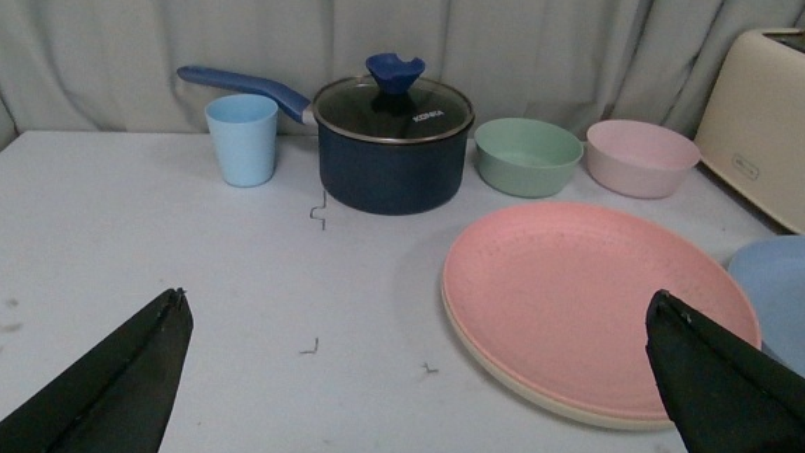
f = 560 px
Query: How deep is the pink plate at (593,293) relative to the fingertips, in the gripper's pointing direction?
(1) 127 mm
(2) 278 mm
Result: (2)
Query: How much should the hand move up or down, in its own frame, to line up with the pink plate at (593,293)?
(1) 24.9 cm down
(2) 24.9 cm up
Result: (1)
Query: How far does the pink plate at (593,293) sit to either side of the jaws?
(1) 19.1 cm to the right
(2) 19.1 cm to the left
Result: (1)
